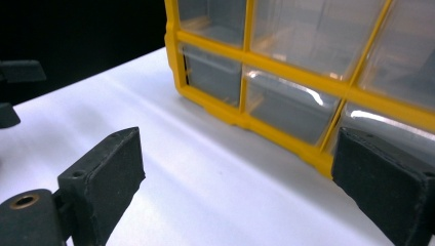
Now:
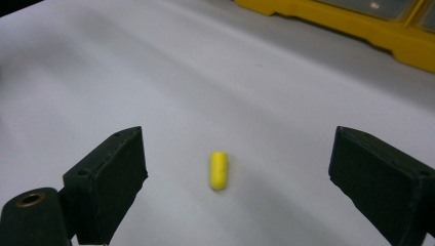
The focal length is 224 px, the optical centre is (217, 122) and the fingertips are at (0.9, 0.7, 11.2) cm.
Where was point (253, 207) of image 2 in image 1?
out of view
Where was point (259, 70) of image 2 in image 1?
[220, 177]
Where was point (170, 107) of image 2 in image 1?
[147, 210]
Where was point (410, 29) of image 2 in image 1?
[324, 154]
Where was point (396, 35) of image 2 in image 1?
[316, 158]
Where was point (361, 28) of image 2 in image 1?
[293, 147]
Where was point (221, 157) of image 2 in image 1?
out of view
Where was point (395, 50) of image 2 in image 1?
[316, 166]
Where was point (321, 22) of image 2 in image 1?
[267, 137]
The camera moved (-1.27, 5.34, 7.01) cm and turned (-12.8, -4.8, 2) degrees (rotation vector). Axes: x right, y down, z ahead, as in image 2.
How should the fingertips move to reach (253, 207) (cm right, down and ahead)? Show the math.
In image 1: out of view, so can't triangulate
Estimated depth ~ 14.0 cm
Right of the camera = (x - centre x) * depth / focal length = (253 - 217) * 14.0 / 224 = 2.2 cm
Down from the camera = (y - centre y) * depth / focal length = (207 - 122) * 14.0 / 224 = 5.3 cm
From the fingertips = (right, down, depth) - fingertips = (2.2, 5.3, 14.0) - (0.9, 0.7, 11.2) = (1.3, 4.6, 2.8) cm
Between the fingers? no
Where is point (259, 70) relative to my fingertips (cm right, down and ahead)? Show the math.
In image 1: (220, 177)
Lens distortion: small
Without the rotation = (220, 177) rotated by (12.8, 4.8, -2) degrees = (240, 126)
Parallax in y = 126 - 70 = 56 px
Pixels from centre = 126 - 122 = 4 px
Depth = (focal length * move down - pixels from centre * move ahead) / parallax = (224 * 5.34 - 4 * 7.01) / 56 = (1196.16 - 28.04) / 56 = 1168.12 / 56 = 20.9 cm
Right of the camera = (x - centre x) * depth / focal length = (259 - 217) * 20.9 / 224 = 3.9 cm
Down from the camera = (y - centre y) * depth / focal length = (70 - 122) * 20.9 / 224 = -4.9 cm
From the fingertips = (right, down, depth) - fingertips = (3.9, -4.9, 20.9) - (0.9, 0.7, 11.2) = (3.0, -5.6, 9.7) cm
Between the fingers? no
